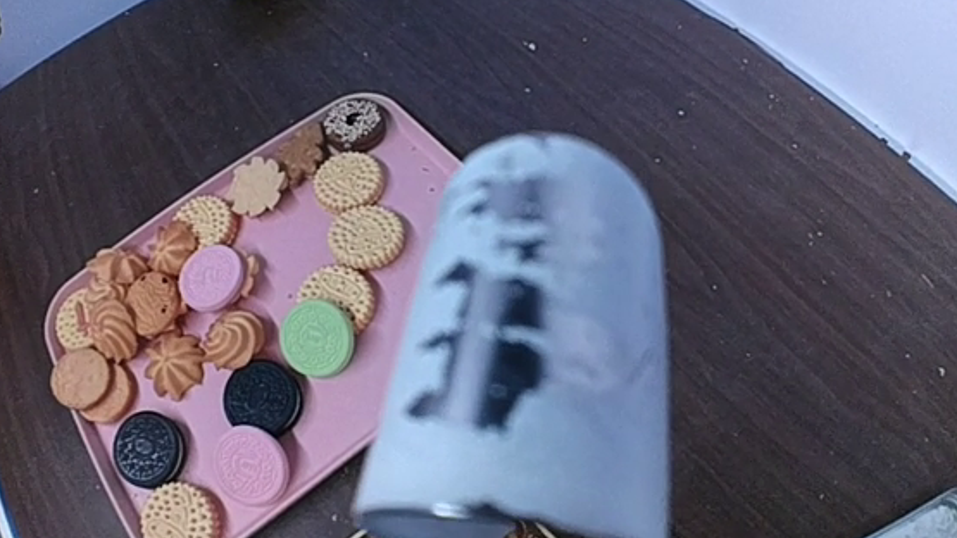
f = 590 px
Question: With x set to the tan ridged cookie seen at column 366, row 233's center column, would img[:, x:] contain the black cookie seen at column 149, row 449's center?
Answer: no

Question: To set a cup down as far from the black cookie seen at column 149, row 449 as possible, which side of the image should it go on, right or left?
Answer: right

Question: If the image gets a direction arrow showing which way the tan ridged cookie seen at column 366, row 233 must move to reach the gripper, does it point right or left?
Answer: right

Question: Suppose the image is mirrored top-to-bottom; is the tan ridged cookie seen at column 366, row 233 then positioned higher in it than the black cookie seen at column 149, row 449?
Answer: no

